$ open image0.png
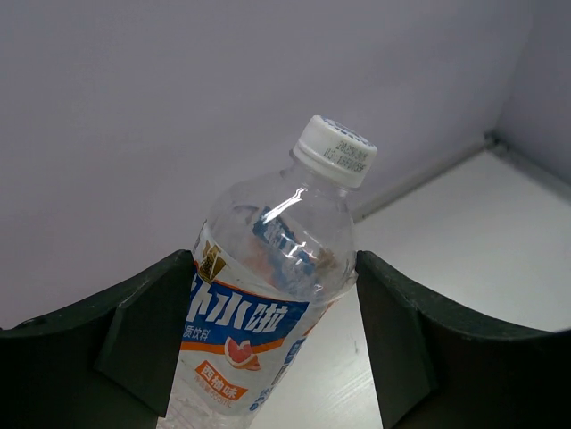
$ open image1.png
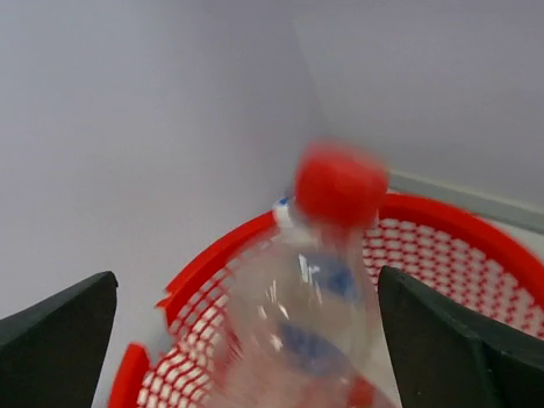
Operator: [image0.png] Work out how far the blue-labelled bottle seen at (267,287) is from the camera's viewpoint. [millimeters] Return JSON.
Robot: {"result_mm": 123}
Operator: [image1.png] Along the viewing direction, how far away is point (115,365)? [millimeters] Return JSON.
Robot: {"result_mm": 516}
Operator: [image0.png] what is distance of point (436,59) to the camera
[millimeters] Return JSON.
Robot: {"result_mm": 522}
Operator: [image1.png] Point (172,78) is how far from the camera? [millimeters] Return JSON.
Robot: {"result_mm": 469}
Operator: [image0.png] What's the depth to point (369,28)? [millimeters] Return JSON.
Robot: {"result_mm": 432}
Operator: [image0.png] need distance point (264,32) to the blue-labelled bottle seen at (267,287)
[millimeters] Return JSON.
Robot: {"result_mm": 338}
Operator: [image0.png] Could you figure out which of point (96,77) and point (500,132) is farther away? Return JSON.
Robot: {"result": "point (500,132)"}
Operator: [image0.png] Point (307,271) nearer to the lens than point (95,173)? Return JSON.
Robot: {"result": true}
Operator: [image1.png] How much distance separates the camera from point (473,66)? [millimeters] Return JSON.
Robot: {"result_mm": 450}
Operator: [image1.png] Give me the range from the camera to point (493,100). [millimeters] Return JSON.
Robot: {"result_mm": 461}
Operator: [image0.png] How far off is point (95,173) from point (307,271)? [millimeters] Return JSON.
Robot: {"result_mm": 347}
